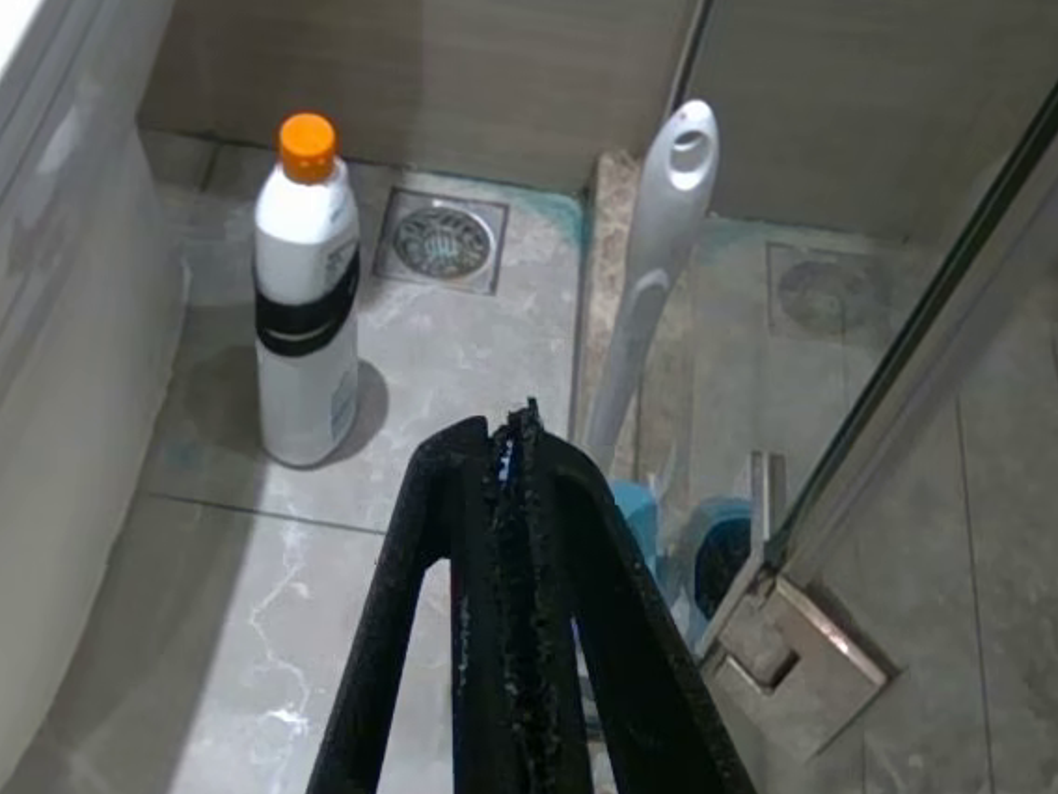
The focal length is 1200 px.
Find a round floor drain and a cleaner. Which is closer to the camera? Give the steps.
Round floor drain: at (438, 237), depth ≈ 96.2 cm
Cleaner: at (306, 215), depth ≈ 66.6 cm
Comparison: 66.6 < 96.2
Answer: cleaner
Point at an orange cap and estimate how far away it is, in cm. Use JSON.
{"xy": [306, 135], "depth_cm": 64.6}
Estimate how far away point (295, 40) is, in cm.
90.8
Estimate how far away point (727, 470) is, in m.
0.54
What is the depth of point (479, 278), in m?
0.94
